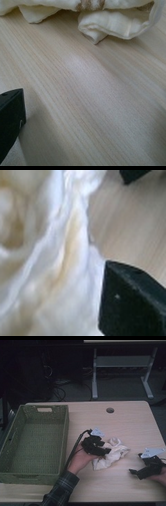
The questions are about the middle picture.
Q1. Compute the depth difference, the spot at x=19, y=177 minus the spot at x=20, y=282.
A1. Along the optical axis, the spot at x=19, y=177 is offset behind the spot at x=20, y=282 by 2.4 centimetres.

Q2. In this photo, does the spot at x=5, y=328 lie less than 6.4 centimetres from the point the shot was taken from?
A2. no

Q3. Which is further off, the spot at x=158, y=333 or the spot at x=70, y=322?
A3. In terms of distance to the camera, between the spot at x=158, y=333 and the spot at x=70, y=322 the larger belongs to the spot at x=70, y=322.

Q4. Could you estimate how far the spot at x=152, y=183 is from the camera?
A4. The z-distance from the camera to the spot at x=152, y=183 is 27.9 centimetres.

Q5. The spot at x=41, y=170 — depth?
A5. The range from the camera to the spot at x=41, y=170 is 14.0 centimetres.

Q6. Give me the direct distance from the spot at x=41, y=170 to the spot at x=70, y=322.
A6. The segment joining the spot at x=41, y=170 and the spot at x=70, y=322 has a length of 6.2 centimetres.

